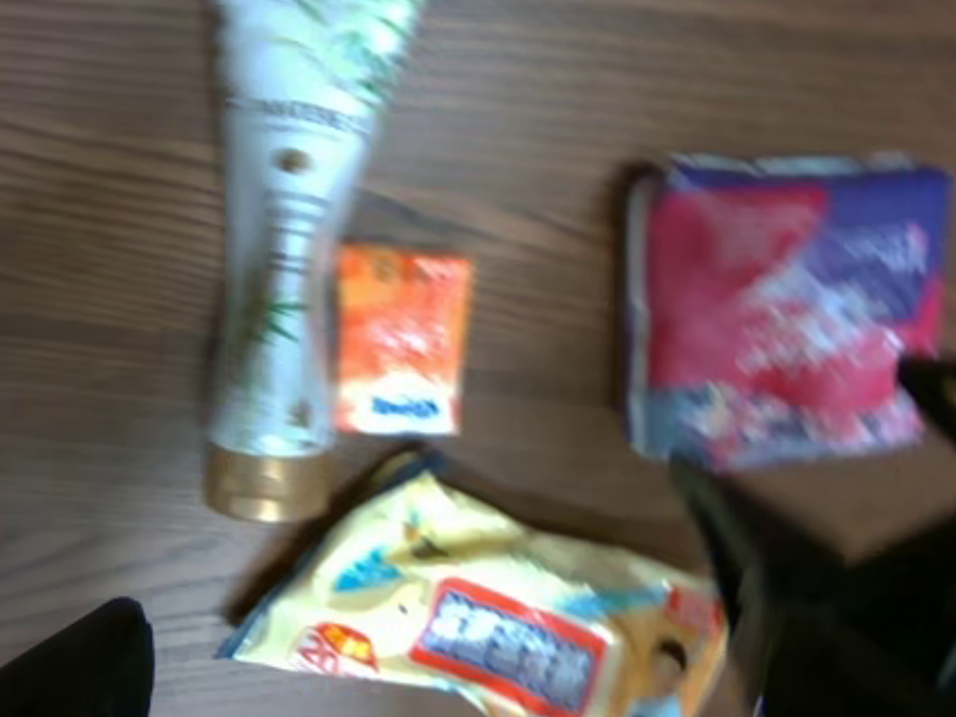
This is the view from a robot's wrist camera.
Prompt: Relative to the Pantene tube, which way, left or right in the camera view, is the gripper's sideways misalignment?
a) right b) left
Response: a)

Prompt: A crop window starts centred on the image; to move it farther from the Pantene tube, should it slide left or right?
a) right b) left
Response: a)

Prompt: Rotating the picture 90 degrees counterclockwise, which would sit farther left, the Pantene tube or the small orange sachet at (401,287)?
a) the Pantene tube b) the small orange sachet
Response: a)

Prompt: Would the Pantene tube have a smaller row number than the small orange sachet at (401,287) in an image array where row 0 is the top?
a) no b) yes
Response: b)

